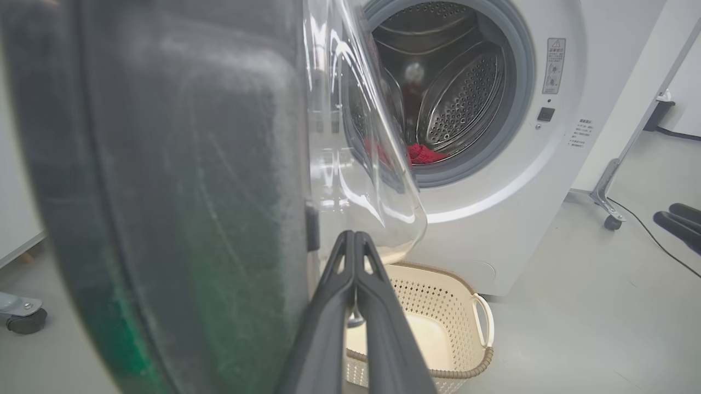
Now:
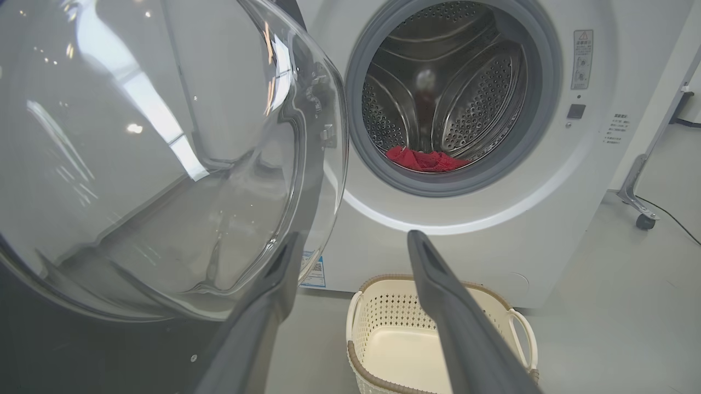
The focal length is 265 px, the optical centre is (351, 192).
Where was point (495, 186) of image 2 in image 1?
[469, 180]
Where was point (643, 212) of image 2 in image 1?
[611, 213]
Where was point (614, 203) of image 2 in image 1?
[587, 204]
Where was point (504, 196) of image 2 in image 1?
[476, 189]
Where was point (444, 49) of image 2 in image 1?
[434, 44]
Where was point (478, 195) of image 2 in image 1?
[453, 187]
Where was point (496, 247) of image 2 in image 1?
[466, 237]
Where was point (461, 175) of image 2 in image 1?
[438, 168]
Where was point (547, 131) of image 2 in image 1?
[519, 131]
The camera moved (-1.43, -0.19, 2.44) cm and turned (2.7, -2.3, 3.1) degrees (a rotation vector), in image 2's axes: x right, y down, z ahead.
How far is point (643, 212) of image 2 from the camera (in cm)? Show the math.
Match in image 1: (611, 213)
Lens distortion: too large to triangulate
Depth ≈ 87.3 cm
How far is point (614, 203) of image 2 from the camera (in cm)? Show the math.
Match in image 1: (587, 204)
Lens distortion: too large to triangulate
Depth ≈ 98.1 cm
